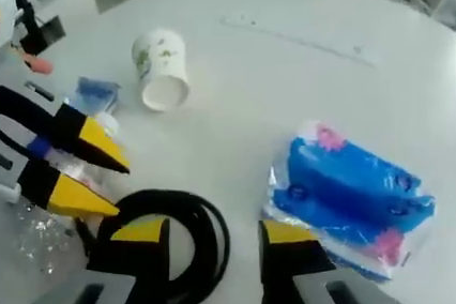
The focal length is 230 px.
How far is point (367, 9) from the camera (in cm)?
46.3
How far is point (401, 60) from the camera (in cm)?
29.0
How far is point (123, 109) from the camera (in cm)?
27.2
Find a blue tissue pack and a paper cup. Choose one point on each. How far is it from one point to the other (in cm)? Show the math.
Blue tissue pack: at (351, 196), depth ~ 13.5 cm
Paper cup: at (164, 67), depth ~ 23.1 cm
Offset across the image ~ 18.7 cm
Depth offset = 23.1 - 13.5 = 9.6 cm
Straight-line distance = sqrt(offset across the image**2 + depth offset**2) = sqrt(18.7**2 + 9.6**2) = 21.0 cm
